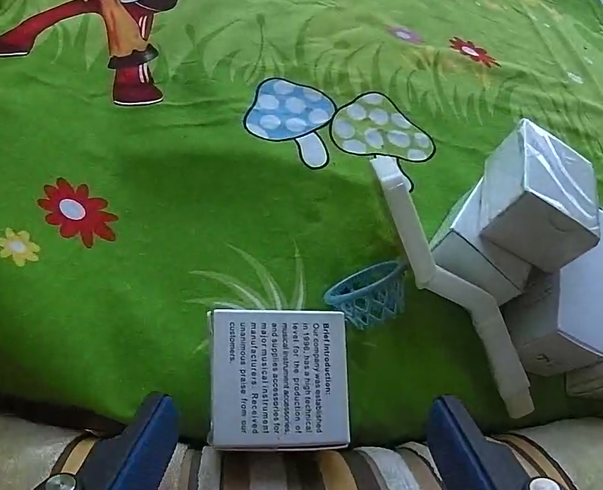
Checking: how far is the grey printed-text box @ [278, 378] from my camera right now?
120 mm.
I want to know how far the green cartoon sheet @ [139, 177] is from the camera.
186 mm.
In terms of distance from the camera, does the small teal basket @ [367, 293] exceed the silver-wrapped box @ [538, 201]? Write 1 for yes and 0 for no.
1
Please estimate how far the small teal basket @ [367, 293] lies from the silver-wrapped box @ [538, 201].
73 mm.
Checking: how far is the grey printed-text box @ [278, 378] from the green cartoon sheet @ [139, 177]?
117 mm.
